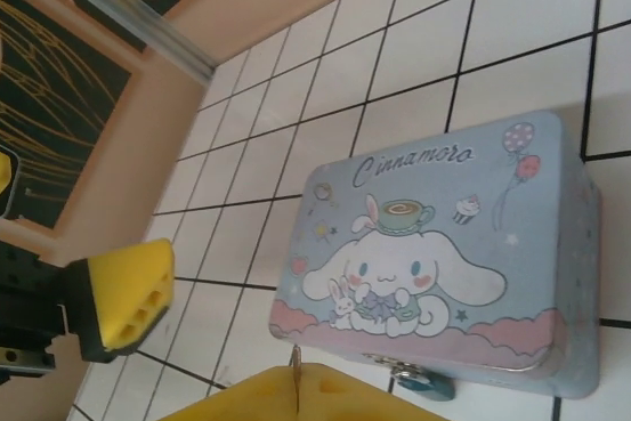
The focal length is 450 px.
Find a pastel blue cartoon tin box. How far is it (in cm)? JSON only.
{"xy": [442, 258], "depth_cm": 22.6}
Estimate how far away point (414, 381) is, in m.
0.25
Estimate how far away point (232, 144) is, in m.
0.63
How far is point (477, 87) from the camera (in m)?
0.36
